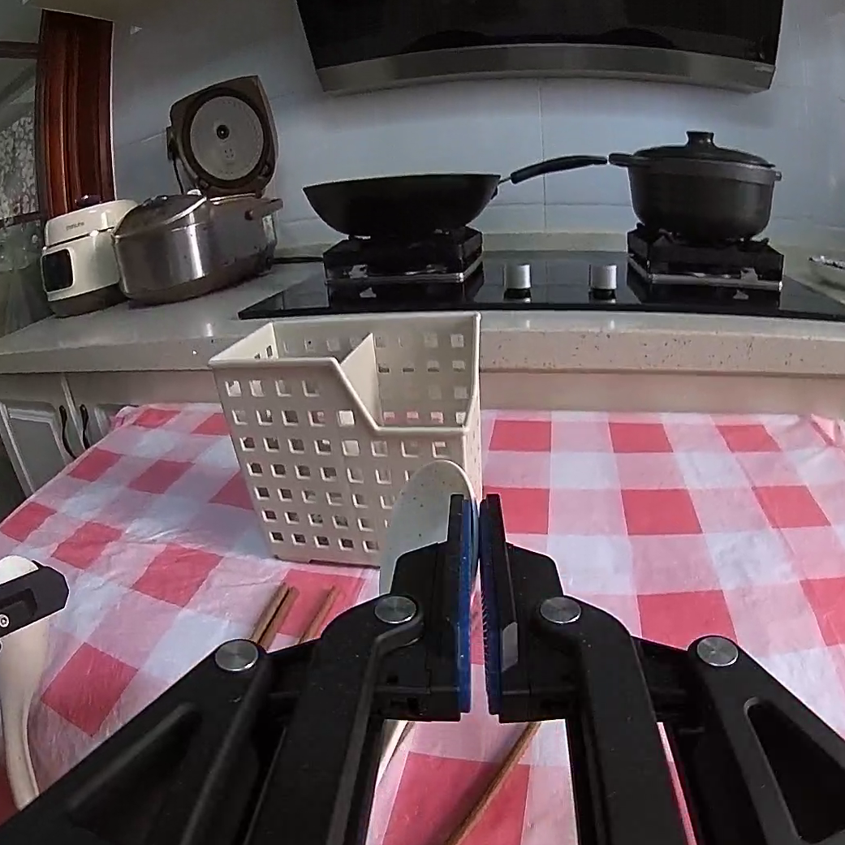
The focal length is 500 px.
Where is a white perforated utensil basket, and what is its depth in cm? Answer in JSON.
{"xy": [334, 407], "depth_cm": 26.3}
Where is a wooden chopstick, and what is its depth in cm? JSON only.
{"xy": [470, 821], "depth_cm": 15.2}
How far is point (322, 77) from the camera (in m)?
0.84
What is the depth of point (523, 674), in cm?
6.9
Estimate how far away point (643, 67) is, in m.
0.76
